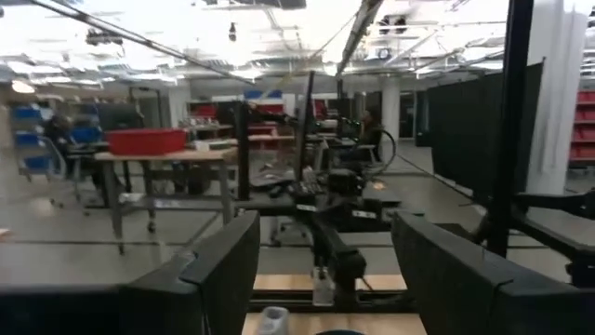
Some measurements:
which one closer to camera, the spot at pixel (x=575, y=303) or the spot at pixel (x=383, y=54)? the spot at pixel (x=575, y=303)
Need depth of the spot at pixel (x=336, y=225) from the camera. about 0.58 meters
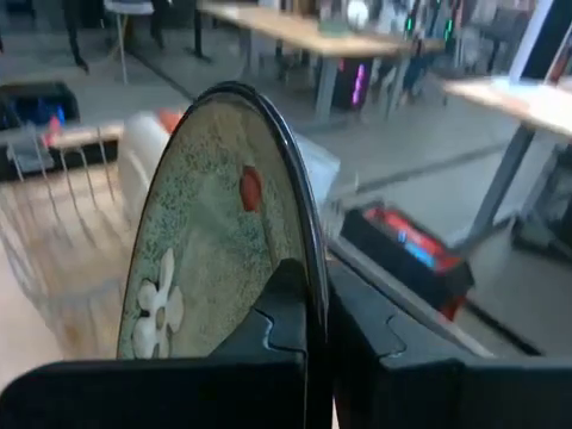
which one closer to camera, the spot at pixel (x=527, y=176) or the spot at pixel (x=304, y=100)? the spot at pixel (x=527, y=176)
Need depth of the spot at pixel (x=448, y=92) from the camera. about 1.71 meters
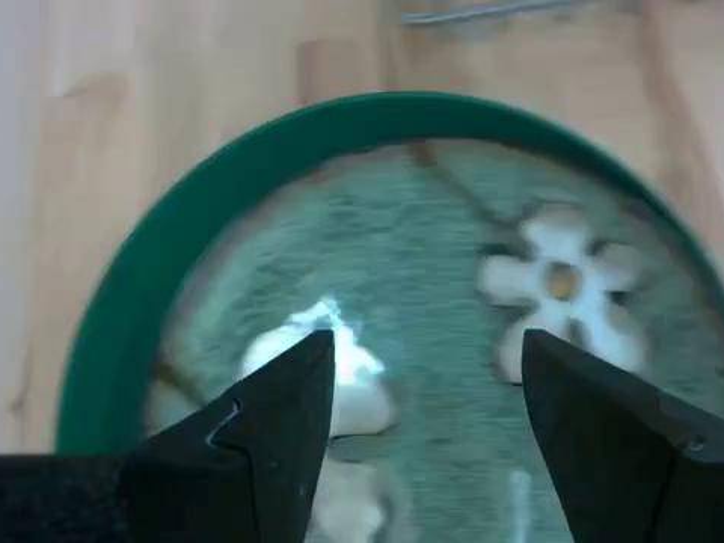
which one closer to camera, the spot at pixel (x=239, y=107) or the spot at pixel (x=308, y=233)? the spot at pixel (x=308, y=233)
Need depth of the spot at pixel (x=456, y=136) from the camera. about 0.19 meters
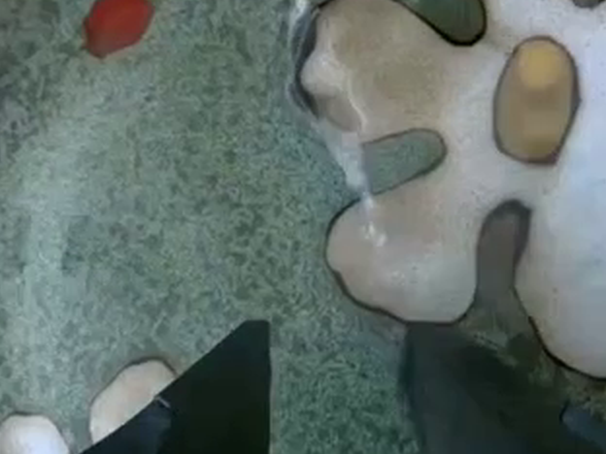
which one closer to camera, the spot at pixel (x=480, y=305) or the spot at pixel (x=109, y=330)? the spot at pixel (x=480, y=305)
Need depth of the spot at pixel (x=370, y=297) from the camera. about 0.11 meters
